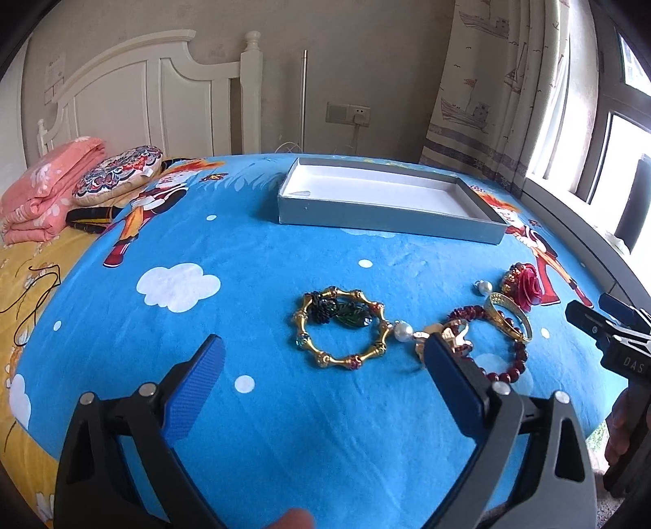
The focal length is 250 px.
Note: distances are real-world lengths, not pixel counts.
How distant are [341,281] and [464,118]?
74.3 centimetres

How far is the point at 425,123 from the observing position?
2.930 feet

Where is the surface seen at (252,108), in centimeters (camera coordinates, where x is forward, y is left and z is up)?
(78.7, 27.1, 60.3)

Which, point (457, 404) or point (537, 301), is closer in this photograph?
point (457, 404)

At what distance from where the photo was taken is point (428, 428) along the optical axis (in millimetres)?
119

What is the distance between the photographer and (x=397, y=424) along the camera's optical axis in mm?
123

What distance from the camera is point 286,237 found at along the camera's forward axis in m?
0.261

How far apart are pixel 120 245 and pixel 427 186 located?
0.486 metres

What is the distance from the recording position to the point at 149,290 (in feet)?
0.618

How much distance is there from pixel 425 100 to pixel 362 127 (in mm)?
312

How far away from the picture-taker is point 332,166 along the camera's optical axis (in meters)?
0.396

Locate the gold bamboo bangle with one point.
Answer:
(341, 328)

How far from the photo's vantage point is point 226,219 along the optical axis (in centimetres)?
28.4

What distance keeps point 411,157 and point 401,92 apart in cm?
29.9

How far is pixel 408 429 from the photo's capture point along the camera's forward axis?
120 mm

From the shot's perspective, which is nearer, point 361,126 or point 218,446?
point 218,446

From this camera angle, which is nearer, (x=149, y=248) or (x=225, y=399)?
(x=225, y=399)

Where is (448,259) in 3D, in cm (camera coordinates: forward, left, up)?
(25.0, -13.5, 0.9)

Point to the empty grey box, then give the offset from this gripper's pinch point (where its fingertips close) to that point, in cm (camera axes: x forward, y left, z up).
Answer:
(387,222), offset (14.2, -7.1, 8.6)
